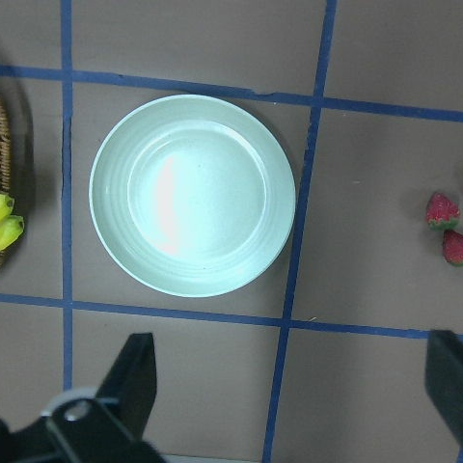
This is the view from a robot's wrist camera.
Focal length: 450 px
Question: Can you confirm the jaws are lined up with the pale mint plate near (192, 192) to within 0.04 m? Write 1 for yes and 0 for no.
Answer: 0

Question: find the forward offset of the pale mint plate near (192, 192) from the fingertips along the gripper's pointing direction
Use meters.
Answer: About 0.295 m

